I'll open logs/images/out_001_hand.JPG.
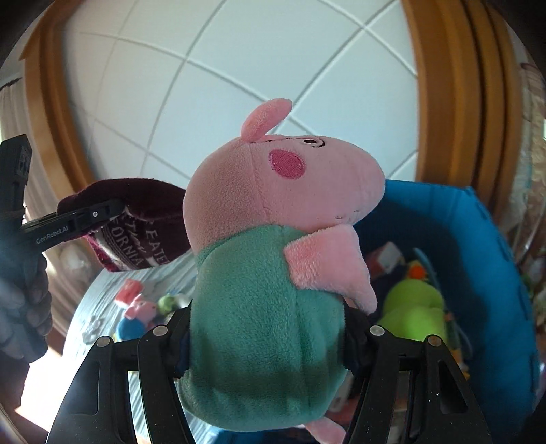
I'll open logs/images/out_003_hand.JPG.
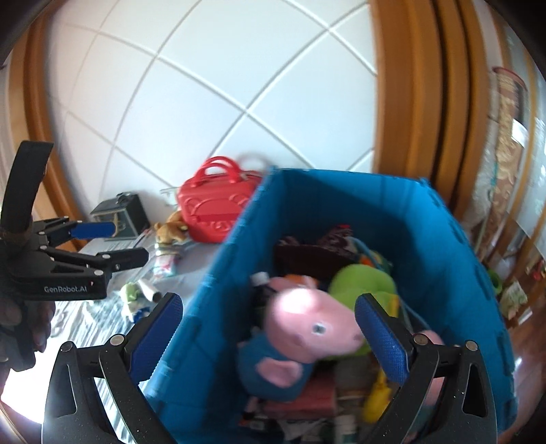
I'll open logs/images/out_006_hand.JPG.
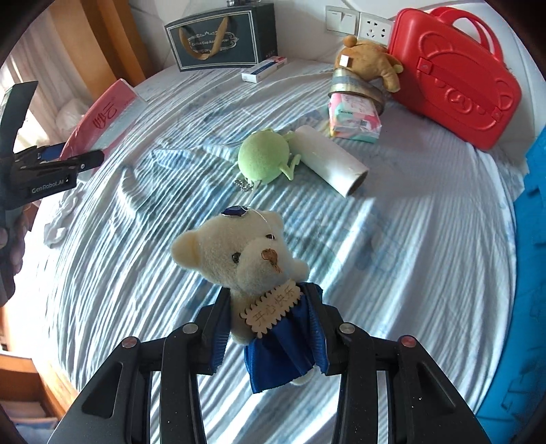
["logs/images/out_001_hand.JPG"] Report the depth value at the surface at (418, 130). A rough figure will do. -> The depth is 0.53 m.
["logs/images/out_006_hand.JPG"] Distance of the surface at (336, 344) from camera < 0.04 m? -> no
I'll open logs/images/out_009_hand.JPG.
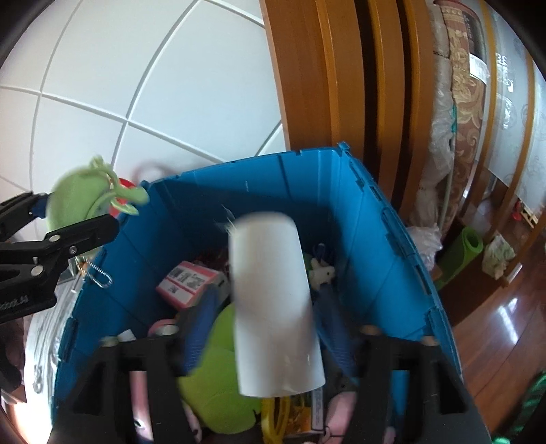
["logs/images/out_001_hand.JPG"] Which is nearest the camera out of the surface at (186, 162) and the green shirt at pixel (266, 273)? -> The closer one is the green shirt at pixel (266, 273).
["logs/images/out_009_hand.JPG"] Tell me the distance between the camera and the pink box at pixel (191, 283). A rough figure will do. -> Somewhere near 0.30 m.
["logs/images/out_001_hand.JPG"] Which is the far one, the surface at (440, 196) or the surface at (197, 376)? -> The surface at (440, 196) is the farther one.
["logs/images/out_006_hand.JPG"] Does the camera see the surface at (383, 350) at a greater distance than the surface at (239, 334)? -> no
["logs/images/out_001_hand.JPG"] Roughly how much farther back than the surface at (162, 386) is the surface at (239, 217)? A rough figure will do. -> Approximately 0.05 m.
